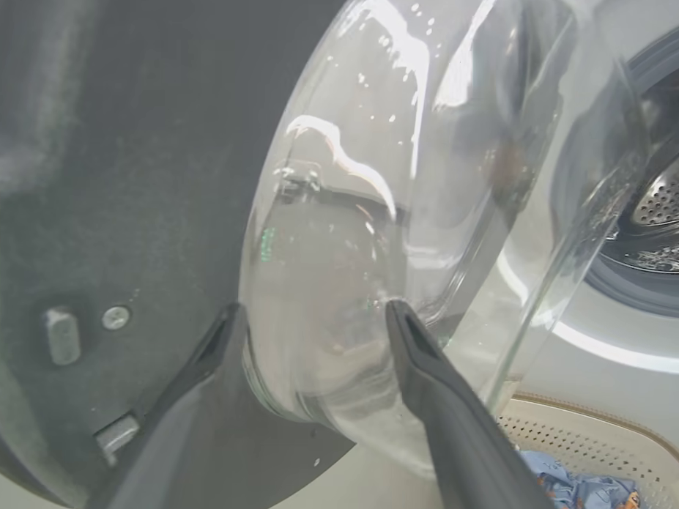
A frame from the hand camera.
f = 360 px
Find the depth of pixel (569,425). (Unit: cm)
47.8 cm
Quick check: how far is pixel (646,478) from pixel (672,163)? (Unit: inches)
18.2 in
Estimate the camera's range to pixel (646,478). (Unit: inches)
18.6 in
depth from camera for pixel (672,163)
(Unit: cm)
57.6 cm
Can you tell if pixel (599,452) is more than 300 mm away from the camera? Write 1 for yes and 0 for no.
1
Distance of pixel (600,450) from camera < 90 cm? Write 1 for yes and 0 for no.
1
